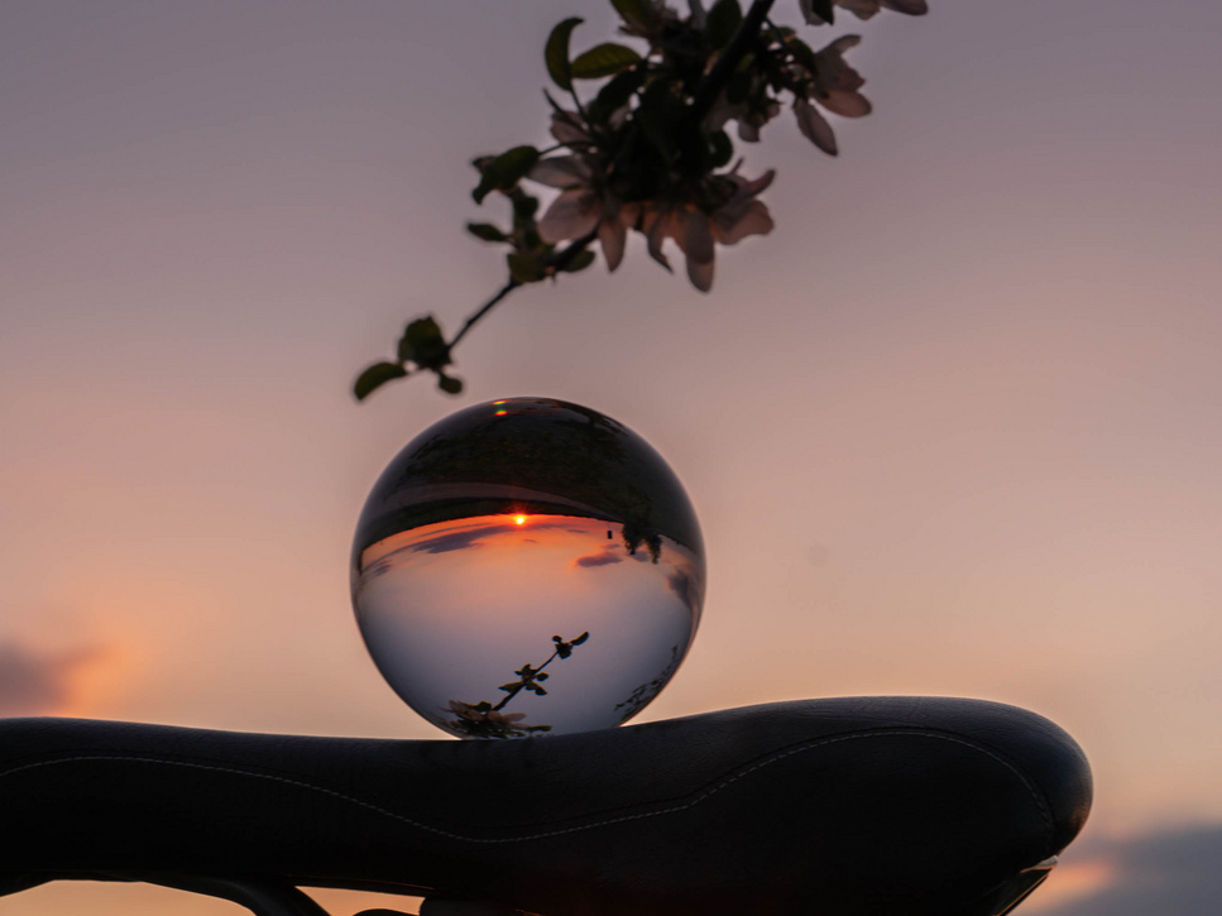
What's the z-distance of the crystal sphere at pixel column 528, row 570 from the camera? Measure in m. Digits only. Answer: 0.345
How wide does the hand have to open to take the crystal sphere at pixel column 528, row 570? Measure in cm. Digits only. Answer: 7.8
